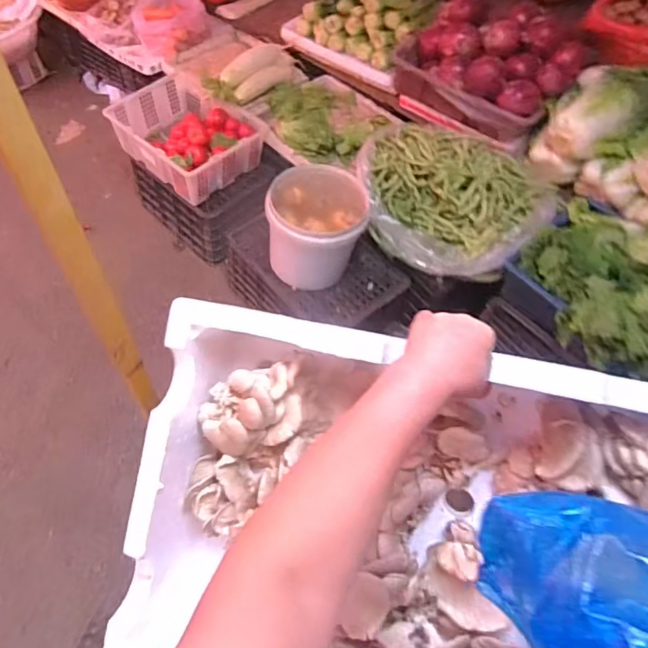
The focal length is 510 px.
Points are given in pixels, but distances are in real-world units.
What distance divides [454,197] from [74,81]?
2.053 metres

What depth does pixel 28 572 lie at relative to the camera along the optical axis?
1284 mm

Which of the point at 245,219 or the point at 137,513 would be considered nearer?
the point at 137,513

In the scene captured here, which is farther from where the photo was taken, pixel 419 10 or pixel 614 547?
pixel 419 10

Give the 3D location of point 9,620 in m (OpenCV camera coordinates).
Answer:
(-0.777, 0.714, 1.232)

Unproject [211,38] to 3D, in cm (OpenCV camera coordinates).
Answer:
(-45.1, -114.6, 184.5)

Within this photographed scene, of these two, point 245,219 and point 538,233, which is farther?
point 245,219

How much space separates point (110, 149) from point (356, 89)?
107.6cm

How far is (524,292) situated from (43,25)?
2.329 metres

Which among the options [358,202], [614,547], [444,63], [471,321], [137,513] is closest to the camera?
[614,547]

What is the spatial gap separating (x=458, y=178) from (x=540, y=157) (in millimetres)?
220

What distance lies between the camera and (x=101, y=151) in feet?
6.521

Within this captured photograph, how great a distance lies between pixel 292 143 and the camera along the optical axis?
152.9 cm

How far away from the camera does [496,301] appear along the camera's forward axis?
1418 millimetres

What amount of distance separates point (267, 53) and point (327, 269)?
868 millimetres

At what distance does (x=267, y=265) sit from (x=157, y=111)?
755mm

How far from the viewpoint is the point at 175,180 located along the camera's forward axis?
153.7 centimetres

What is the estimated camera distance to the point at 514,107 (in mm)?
1385

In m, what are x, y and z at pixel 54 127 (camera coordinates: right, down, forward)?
(-1.212, -0.887, 2.011)

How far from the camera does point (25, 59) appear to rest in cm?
206.6

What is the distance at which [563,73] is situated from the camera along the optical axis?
1.430 metres

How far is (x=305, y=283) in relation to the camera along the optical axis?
1436 millimetres

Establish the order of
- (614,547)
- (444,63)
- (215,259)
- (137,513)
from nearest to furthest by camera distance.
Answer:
1. (614,547)
2. (137,513)
3. (444,63)
4. (215,259)
